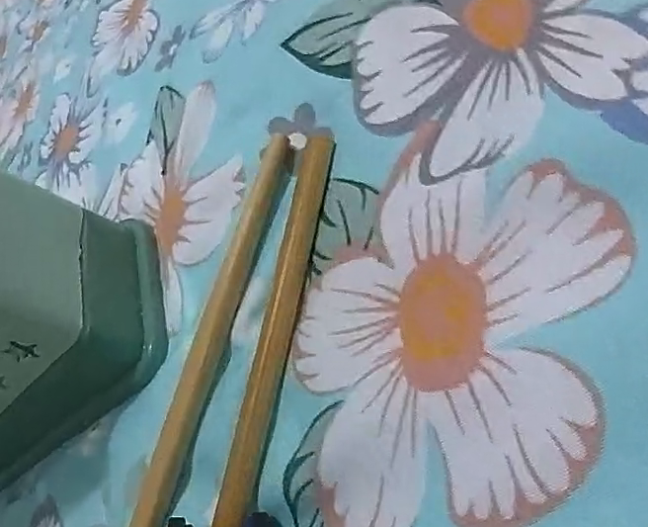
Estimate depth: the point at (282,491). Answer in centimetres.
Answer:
10.3 cm
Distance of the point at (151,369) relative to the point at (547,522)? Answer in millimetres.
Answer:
104 mm
